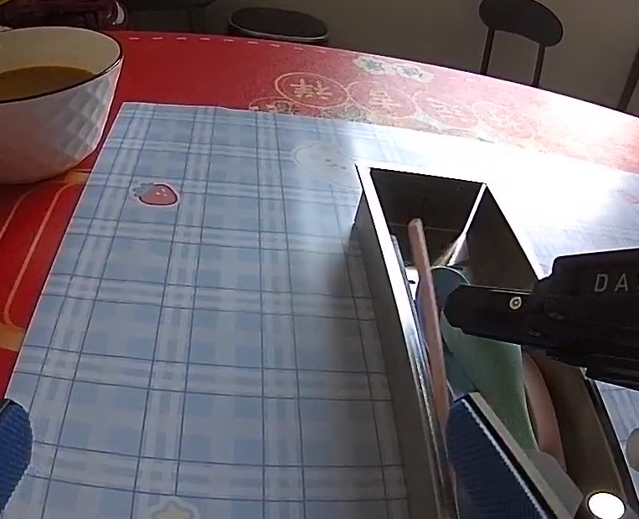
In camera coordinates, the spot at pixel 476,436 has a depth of 0.100 m.
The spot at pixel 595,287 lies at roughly 0.140 m from the camera.
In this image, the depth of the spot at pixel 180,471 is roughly 0.189 m.
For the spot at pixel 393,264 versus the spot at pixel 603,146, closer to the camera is the spot at pixel 393,264.
